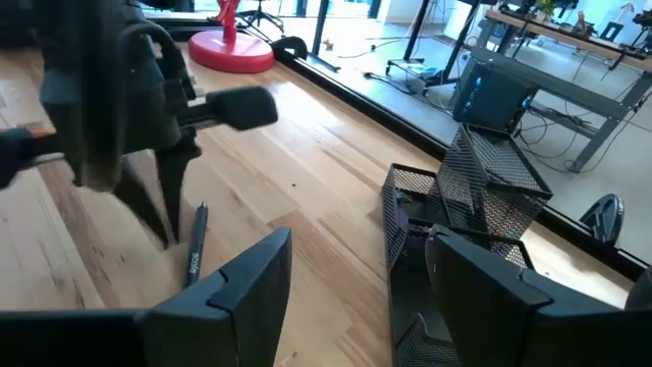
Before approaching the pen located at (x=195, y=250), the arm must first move 12 cm to the left and 8 cm down.
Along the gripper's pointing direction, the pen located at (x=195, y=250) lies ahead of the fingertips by 13 cm.
